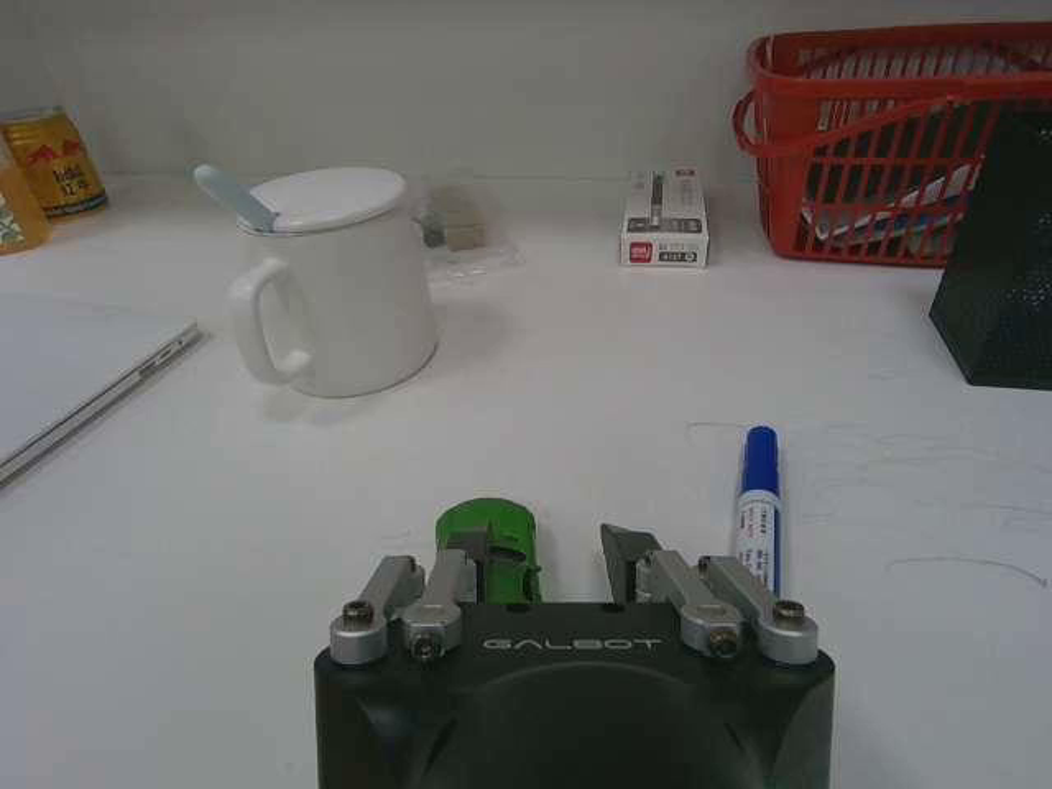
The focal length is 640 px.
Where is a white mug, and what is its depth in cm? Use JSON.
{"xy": [341, 258], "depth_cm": 29.8}
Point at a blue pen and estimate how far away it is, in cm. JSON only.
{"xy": [758, 535], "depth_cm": 22.9}
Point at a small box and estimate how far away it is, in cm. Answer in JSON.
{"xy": [666, 226], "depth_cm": 43.8}
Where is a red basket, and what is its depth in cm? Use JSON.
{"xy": [875, 122], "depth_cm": 34.5}
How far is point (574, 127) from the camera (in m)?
0.575
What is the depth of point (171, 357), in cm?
38.0
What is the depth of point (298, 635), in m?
0.225
